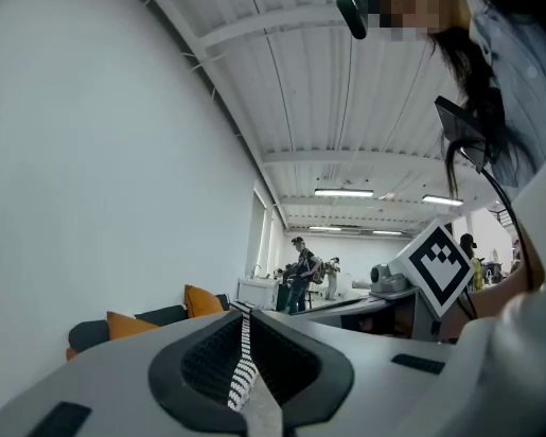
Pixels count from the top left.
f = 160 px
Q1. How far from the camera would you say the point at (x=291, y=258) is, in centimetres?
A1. 533.3

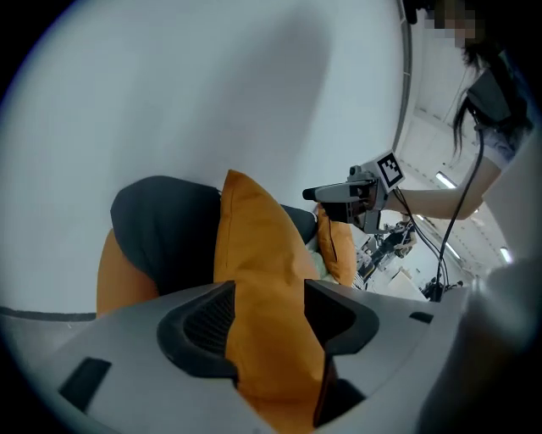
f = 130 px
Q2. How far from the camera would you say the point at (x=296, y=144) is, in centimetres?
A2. 37.5

